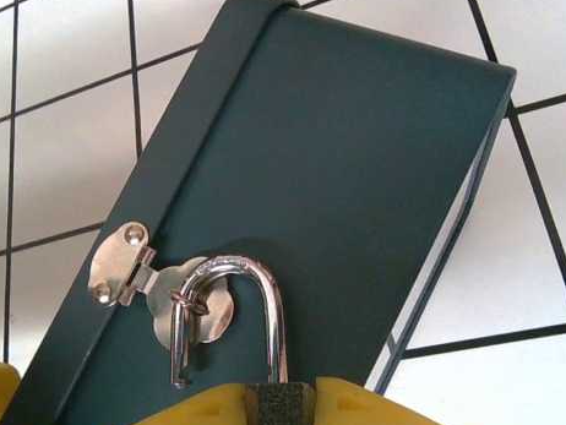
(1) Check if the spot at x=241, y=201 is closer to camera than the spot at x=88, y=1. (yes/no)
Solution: Yes.
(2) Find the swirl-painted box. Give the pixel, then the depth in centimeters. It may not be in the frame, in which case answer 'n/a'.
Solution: n/a
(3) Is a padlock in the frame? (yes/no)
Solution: Yes.
